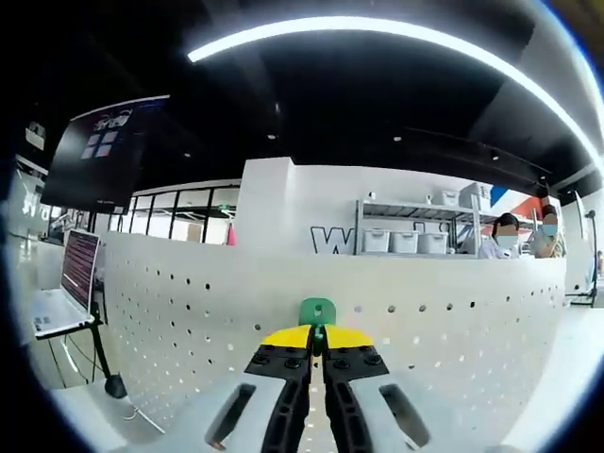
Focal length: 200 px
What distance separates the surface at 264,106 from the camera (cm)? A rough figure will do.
201 centimeters
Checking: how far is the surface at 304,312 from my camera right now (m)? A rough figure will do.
0.13 meters
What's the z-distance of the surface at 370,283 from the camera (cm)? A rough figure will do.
14 centimeters
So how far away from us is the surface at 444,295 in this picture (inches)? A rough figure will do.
5 inches
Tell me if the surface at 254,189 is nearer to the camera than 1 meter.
No
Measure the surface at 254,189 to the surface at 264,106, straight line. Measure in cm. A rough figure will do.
117 centimeters
